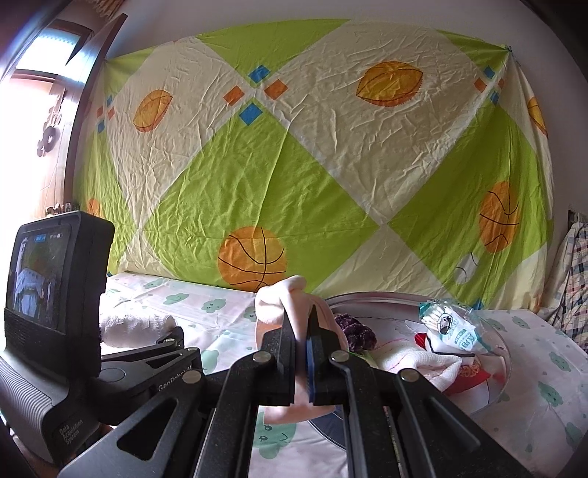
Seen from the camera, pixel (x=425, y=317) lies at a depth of 9.1 inches.
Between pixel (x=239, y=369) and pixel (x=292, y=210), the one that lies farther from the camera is pixel (x=292, y=210).
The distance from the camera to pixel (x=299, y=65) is 13.4 inches.
